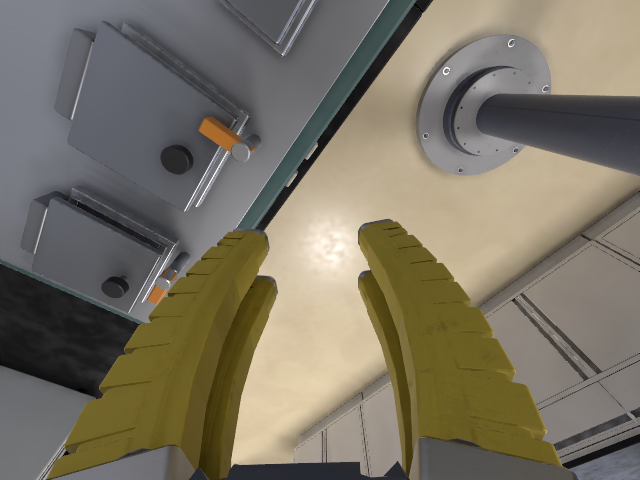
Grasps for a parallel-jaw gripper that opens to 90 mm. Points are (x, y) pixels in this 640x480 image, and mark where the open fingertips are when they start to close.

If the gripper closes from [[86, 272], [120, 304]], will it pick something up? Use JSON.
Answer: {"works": false, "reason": "misses"}

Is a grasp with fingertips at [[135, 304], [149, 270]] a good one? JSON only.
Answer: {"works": false, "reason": "slips"}

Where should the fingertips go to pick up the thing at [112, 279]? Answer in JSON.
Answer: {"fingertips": [[104, 268], [139, 291]]}

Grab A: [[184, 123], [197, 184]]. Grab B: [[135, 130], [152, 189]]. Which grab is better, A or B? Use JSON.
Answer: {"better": "A", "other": "misses"}

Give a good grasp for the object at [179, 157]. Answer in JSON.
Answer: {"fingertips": [[167, 132], [198, 178]]}

